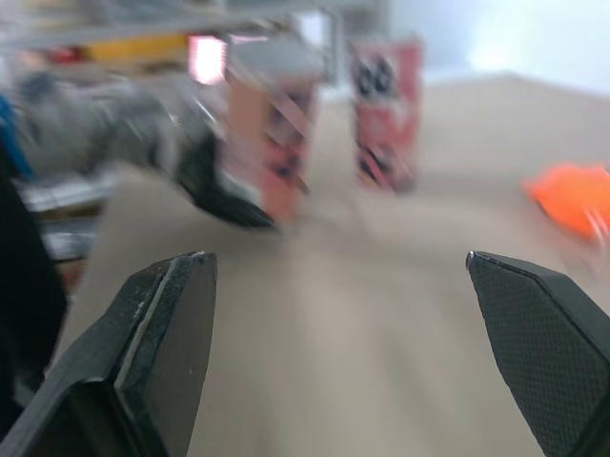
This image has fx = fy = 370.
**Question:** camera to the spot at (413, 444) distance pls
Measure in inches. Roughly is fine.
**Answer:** 7

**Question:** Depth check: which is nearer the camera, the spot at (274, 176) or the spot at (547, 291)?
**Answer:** spot at (547, 291)

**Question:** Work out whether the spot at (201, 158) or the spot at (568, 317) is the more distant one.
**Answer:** spot at (201, 158)

